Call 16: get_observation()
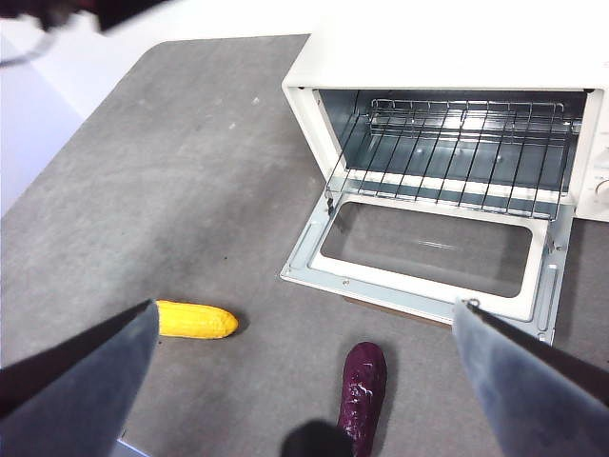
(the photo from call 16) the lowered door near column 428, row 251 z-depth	51.2 centimetres
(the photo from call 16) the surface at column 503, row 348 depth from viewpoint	10.6 centimetres
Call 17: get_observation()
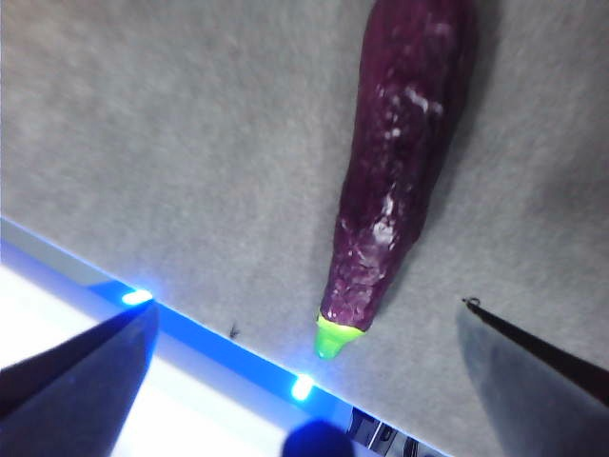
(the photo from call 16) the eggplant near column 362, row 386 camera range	41.2 centimetres
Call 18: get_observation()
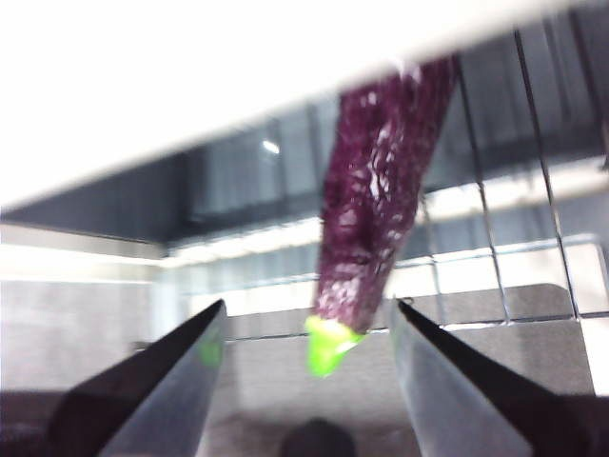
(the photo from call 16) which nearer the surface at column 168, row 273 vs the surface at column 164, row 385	The surface at column 164, row 385
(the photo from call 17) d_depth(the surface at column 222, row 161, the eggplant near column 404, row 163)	6.0 centimetres
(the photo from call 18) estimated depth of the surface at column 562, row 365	21.3 centimetres
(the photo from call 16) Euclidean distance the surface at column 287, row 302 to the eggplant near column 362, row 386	15.6 centimetres
